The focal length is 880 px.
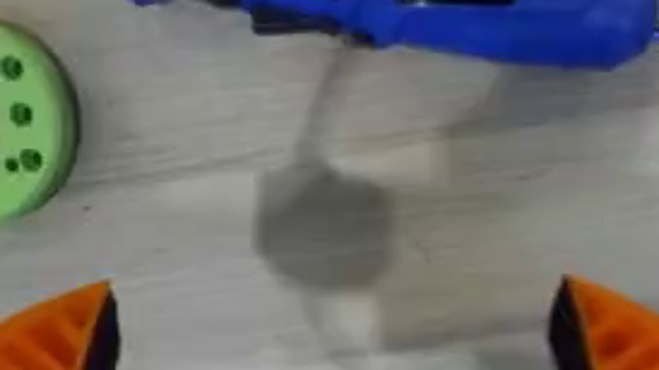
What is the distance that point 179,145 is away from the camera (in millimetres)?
383

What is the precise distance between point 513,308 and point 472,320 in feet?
0.060

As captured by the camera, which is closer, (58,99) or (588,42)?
(588,42)

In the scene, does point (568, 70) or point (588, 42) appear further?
point (568, 70)

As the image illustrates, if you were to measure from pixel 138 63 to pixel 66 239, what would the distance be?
0.085 metres

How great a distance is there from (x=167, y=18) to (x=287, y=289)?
12.7 cm

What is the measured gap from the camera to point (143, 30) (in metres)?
0.380

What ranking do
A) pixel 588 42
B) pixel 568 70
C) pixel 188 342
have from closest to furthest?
1. pixel 588 42
2. pixel 568 70
3. pixel 188 342

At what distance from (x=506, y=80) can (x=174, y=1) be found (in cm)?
14.2

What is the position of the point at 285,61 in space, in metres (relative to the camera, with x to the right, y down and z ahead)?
(-0.019, -0.052, 0.376)

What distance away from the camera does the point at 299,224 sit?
1.253ft

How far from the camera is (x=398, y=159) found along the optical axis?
1.232 ft

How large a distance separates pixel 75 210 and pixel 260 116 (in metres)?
0.094

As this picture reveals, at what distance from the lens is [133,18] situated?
38.0cm

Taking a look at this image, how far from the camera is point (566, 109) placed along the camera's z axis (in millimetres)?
367

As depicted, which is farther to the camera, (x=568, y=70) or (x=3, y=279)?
(x=3, y=279)

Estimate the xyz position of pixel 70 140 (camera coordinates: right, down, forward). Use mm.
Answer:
(-111, -19, 380)

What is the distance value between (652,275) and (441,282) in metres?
0.088

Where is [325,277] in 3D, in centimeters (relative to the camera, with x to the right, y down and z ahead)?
(-0.2, 4.1, 38.3)

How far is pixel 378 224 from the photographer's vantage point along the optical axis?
14.92 inches

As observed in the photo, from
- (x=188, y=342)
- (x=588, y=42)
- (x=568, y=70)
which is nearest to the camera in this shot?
(x=588, y=42)

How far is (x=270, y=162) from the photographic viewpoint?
0.381 meters

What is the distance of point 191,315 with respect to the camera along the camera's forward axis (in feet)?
1.282
